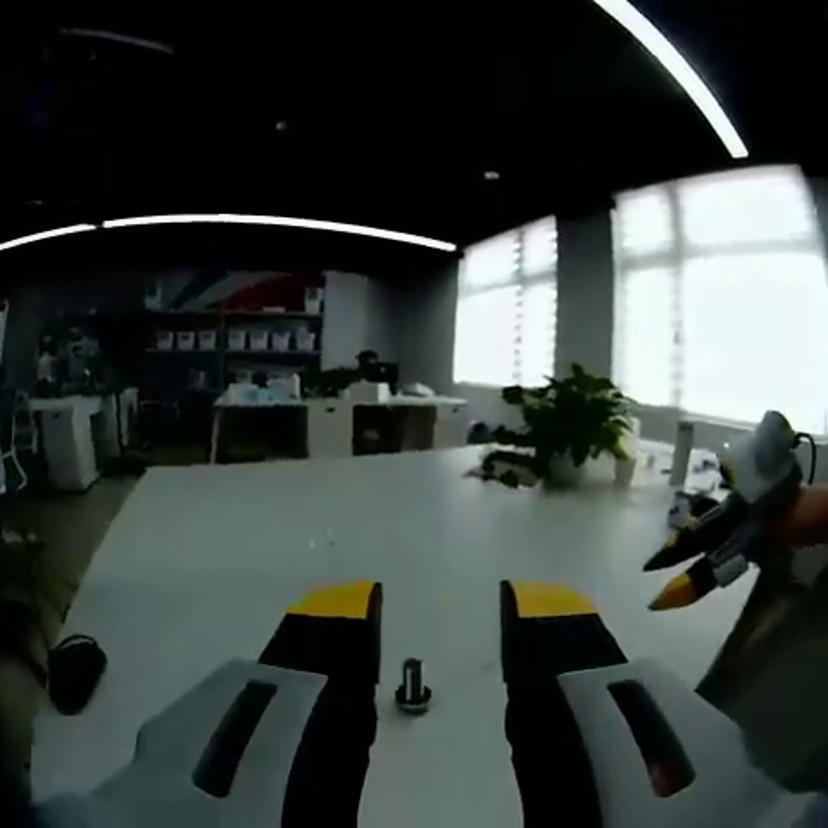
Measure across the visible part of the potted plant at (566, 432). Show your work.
Real size ≈ 31.7 cm
Opposite edges: (548, 381), (582, 477)
Size in the image = √((582 - 548)² + (477 - 381)²) = 102 px
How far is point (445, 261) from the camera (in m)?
4.962
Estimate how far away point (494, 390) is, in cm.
410.6
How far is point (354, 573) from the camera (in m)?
0.538
